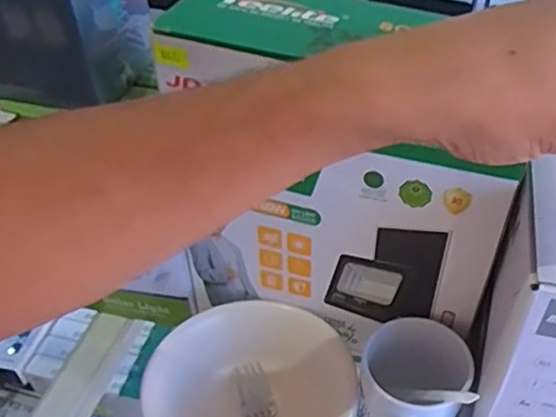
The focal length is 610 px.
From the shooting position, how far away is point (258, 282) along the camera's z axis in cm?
50.5

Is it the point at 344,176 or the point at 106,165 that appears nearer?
the point at 106,165

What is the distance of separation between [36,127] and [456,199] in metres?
0.24

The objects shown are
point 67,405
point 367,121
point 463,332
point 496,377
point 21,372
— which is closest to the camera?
point 367,121

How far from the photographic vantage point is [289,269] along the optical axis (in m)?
0.48

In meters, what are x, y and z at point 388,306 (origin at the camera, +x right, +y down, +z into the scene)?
(0.086, 0.076, 0.464)

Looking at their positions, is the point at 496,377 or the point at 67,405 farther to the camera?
the point at 67,405

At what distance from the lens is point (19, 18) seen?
431 mm

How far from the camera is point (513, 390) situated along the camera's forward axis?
0.36 metres

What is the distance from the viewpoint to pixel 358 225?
431 millimetres

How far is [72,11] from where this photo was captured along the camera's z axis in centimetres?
42.0

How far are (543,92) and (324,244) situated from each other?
0.767ft

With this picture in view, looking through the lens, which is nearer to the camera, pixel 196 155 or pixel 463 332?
pixel 196 155

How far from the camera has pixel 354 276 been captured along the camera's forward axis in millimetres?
462

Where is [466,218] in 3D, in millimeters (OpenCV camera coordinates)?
(126, 6, 396)

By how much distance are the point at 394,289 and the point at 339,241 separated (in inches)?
2.26

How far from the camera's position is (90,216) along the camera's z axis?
0.28 meters

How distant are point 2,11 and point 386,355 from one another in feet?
1.11

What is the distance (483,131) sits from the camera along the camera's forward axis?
0.832 feet

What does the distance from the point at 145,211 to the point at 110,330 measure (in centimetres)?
32.9

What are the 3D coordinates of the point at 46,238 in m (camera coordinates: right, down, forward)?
(-0.096, 0.014, 0.276)

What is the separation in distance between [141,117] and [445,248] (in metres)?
0.23

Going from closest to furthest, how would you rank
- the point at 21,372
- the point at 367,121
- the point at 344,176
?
the point at 367,121 → the point at 344,176 → the point at 21,372
